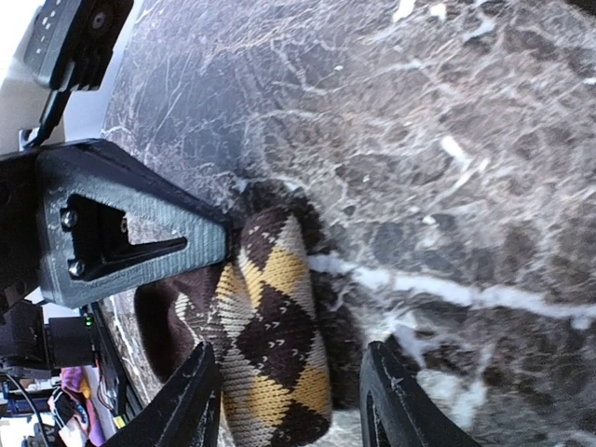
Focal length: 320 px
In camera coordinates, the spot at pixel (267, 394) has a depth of 8.4 cm.
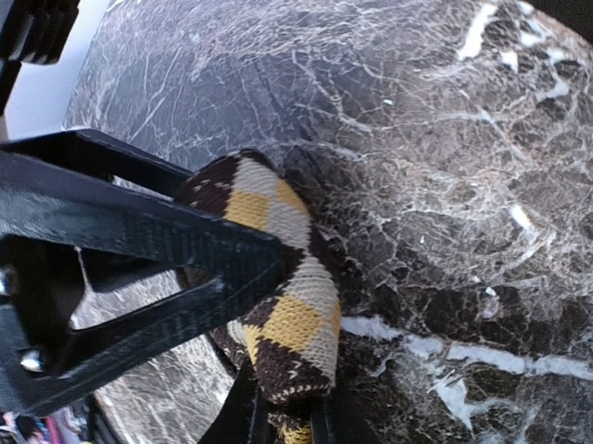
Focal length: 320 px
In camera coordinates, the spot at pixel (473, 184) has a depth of 7.9 cm.
